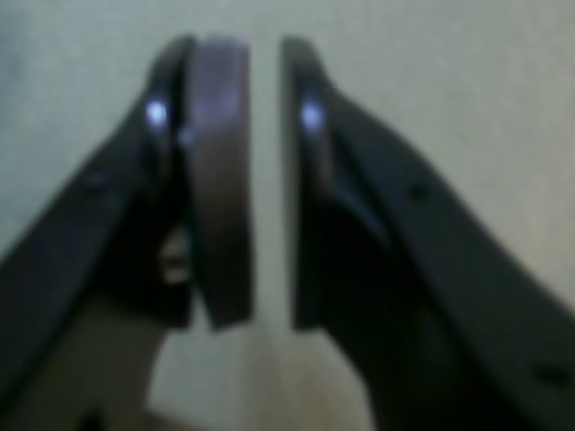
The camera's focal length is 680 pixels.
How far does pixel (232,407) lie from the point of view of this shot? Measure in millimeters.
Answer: About 197 mm.
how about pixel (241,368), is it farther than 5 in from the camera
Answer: Yes.
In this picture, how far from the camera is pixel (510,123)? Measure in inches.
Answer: About 7.6 in.
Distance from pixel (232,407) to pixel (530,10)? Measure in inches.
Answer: About 5.5 in.
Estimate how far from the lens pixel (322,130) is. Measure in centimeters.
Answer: About 9.2 cm.
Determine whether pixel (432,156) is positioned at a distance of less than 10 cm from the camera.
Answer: No.
